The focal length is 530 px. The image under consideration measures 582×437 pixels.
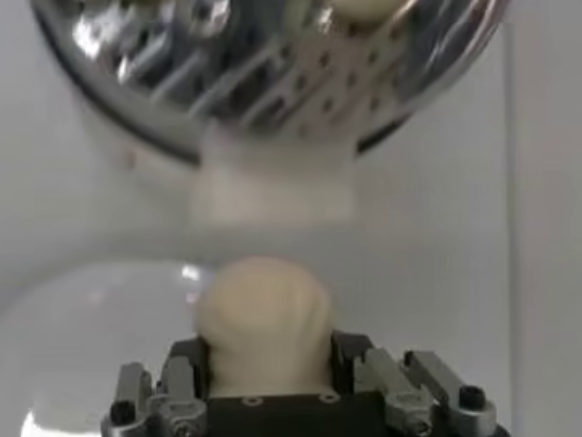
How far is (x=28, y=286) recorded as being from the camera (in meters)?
0.426

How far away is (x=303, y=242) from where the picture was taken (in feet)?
1.646

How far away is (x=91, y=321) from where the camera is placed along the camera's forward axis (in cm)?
42.6

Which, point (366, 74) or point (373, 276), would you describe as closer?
point (366, 74)

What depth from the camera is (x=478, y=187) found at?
0.563m

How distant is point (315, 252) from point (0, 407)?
29.7 centimetres

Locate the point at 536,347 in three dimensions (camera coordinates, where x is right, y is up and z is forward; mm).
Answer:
(241, -128, 545)

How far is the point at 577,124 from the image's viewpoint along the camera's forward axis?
606mm

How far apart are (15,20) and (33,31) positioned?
0.72 inches

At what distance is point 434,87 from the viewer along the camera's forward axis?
31.4 cm

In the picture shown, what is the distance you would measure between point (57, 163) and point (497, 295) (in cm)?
43.9

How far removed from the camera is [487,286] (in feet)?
1.791

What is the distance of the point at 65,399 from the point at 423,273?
1.130ft

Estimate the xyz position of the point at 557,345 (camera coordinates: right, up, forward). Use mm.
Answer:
(265, -128, 553)

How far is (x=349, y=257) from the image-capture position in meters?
0.512

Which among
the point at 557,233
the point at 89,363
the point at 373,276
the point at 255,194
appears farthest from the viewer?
the point at 557,233

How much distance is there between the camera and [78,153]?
1.498ft

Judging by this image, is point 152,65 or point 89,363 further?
point 89,363

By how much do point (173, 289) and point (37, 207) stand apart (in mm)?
137

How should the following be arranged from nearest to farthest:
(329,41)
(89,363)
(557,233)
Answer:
1. (329,41)
2. (89,363)
3. (557,233)

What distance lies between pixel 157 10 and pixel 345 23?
0.418 feet

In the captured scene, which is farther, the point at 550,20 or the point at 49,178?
the point at 550,20

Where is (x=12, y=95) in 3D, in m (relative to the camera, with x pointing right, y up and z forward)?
(-0.246, 0.108, 0.448)
